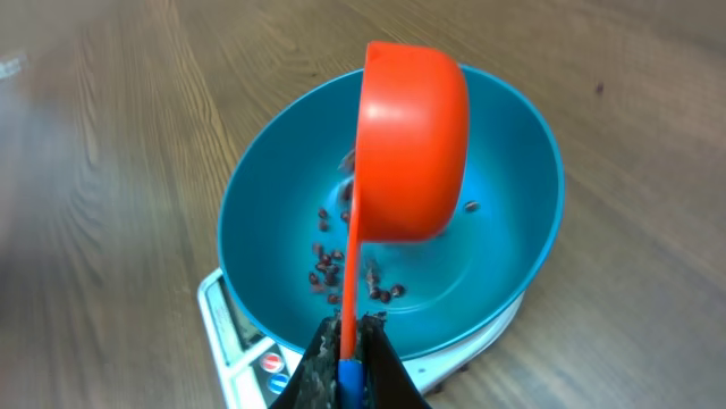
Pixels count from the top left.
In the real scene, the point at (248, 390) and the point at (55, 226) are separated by 13.2 inches, point to point.
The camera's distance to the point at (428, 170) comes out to 3.7 inches.
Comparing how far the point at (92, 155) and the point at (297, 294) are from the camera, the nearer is the point at (297, 294).
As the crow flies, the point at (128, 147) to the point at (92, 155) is 2.3 inches.
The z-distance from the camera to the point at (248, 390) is 9.0 inches.
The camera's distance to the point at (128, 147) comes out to 17.6 inches.
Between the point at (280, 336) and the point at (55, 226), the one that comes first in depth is the point at (280, 336).
